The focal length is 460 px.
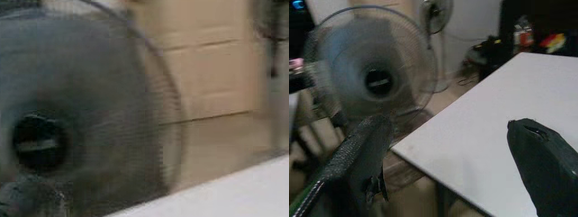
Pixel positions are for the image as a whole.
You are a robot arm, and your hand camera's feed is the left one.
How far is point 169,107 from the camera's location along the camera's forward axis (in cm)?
74.2

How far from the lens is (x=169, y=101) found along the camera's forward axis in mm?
740

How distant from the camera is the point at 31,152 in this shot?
74.2 centimetres

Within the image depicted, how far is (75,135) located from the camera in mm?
731

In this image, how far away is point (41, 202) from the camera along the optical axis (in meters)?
0.090

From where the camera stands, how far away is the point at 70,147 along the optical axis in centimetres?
73.3

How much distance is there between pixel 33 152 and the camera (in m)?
0.742

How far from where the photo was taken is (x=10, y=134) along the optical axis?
0.751 meters
